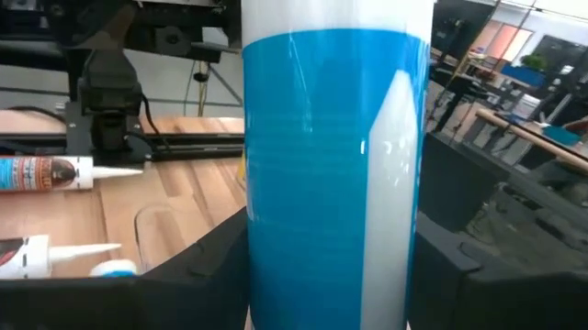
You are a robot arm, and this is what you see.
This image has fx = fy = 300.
Would you say the blue tube at pixel column 332, row 174 is less than 60 millimeters from the gripper's fingertips? True or false?
Answer: True
